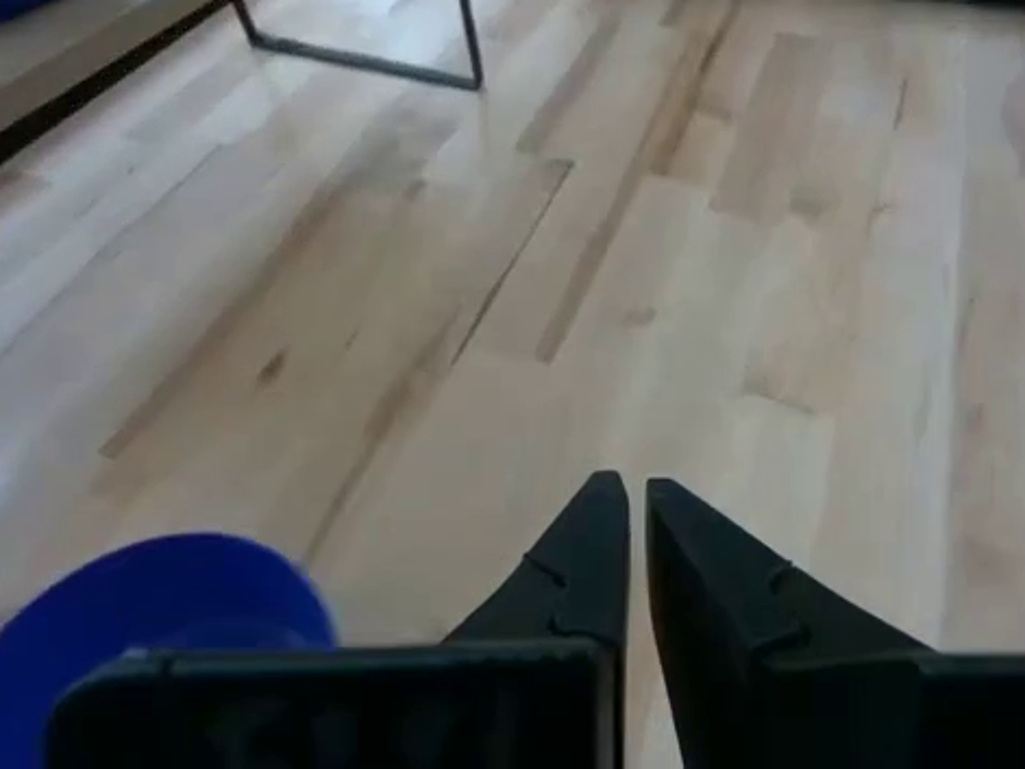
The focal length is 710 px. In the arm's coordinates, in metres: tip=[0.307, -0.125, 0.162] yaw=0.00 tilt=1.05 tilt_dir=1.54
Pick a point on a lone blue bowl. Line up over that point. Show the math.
Lone blue bowl: pixel (114, 637)
Where the gripper would land: (580, 756)
Error right in the image: about -0.161 m
Error up in the image: about 0.032 m
Image right, in the arm's axes = (cos(yaw), sin(yaw)) = (cos(0.00), sin(0.00)) = (1.000, 0.000)
Image up, in the arm's axes = (-sin(yaw), cos(yaw)) = (0.000, 1.000)
Move = error right * image right + error up * image up = -0.161 * (1.000, 0.000) + 0.032 * (0.000, 1.000) = (-0.161, 0.032) m
Target = tip + move = (0.307, -0.125) + (-0.161, 0.032) = (0.146, -0.093) m
Length of the move = sqrt((-0.161)^2 + 0.032^2) = 0.164 m
Lined up before the move (within 0.02 m)? 0.164 >= 0.02, so no
